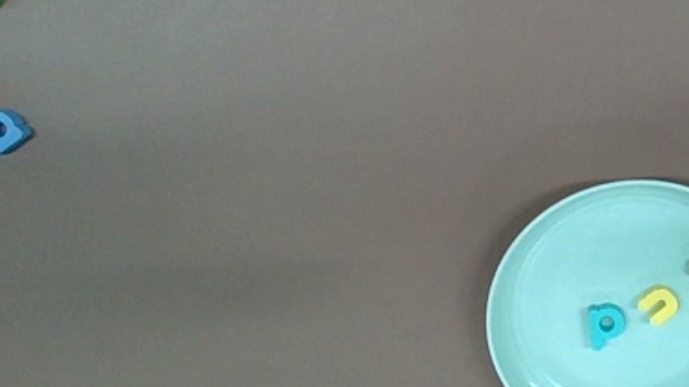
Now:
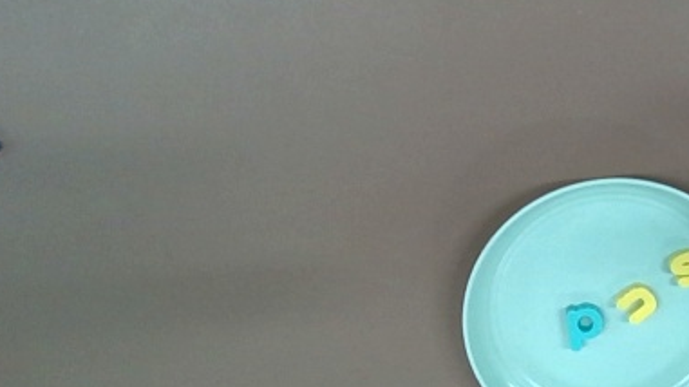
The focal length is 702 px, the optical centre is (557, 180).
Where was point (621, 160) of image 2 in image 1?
[647, 162]
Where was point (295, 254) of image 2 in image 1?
[321, 247]
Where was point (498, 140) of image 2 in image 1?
[526, 139]
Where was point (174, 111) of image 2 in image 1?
[206, 103]
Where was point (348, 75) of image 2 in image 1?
[380, 71]
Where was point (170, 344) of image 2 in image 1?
[194, 335]
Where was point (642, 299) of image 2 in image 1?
[664, 300]
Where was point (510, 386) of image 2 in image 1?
[531, 383]
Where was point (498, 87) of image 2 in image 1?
[528, 87]
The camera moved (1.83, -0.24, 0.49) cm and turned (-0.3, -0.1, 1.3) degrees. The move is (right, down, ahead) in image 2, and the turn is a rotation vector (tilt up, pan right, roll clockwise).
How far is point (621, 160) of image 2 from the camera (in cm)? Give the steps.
Same point in image 1: (647, 162)
Lens distortion: small
With the camera's turn undone = (647, 162) rotated by (0.3, 0.1, -1.3) degrees = (648, 156)
Parallax in x = 648 − 621 = 27 px
Pixels from centre = 648 − 557 = 91 px
Depth = (focal length × move right − pixels from centre × move ahead) ÷ parallax = (702 × 1.83 − 91 × 0.49) ÷ 27 = (1284.66 − 44.59) ÷ 27 = 1240.07 ÷ 27 = 45.9 cm
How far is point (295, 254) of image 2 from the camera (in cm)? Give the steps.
Same point in image 1: (321, 247)
Lens distortion: small
With the camera's turn undone = (321, 247) rotated by (0.3, 0.1, -1.3) degrees = (324, 249)
Parallax in x = 324 − 295 = 29 px
Pixels from centre = 324 − 557 = -233 px
Depth = (focal length × move right − pixels from centre × move ahead) ÷ parallax = (702 × 1.83 − (-233) × 0.49) ÷ 29 = (1284.66 − (-114.17)) ÷ 29 = 1398.83 ÷ 29 = 48.2 cm
